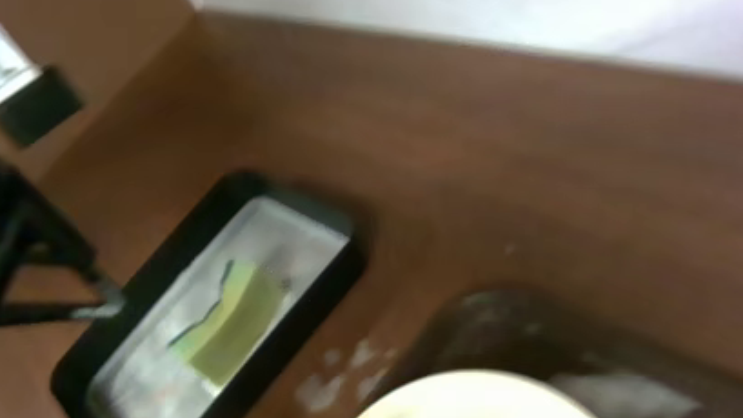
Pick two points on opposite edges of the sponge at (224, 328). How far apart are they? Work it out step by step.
Physical size ≈ 9.4 cm
Edges: (195, 370), (265, 271)
Apparent size = sqrt((265 - 195)^2 + (370 - 271)^2) = 121 px
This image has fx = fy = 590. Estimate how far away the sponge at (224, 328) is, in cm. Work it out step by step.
Distance from the camera = focal length * physical size / apparent size = 590 * 9.4 / 121 = 45.8 cm
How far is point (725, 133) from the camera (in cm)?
38.6
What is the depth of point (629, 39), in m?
0.43
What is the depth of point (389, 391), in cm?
40.3
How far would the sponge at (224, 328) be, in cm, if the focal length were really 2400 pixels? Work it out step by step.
Distance from the camera = focal length * physical size / apparent size = 2400 * 9.4 / 121 = 186.4 cm
